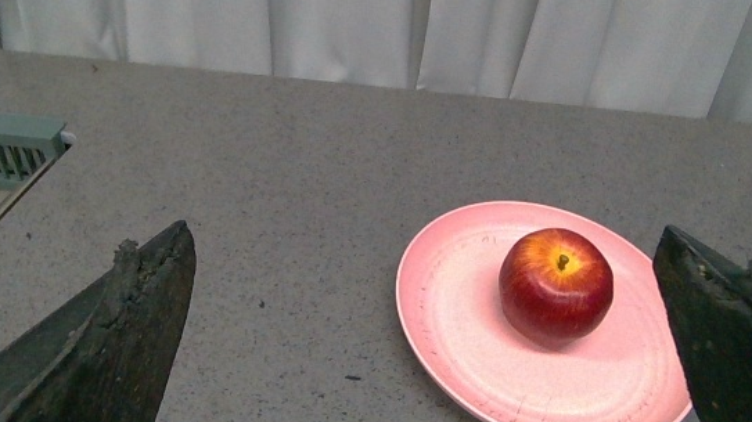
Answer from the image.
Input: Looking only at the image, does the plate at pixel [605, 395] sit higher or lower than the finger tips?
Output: lower
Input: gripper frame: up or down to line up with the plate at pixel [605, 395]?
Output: down
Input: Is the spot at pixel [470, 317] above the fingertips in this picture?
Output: no
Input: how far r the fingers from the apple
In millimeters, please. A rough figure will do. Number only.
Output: 316
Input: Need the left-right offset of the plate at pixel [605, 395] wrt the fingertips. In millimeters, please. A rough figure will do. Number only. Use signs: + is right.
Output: +155
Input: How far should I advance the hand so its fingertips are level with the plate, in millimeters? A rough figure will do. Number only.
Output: 163
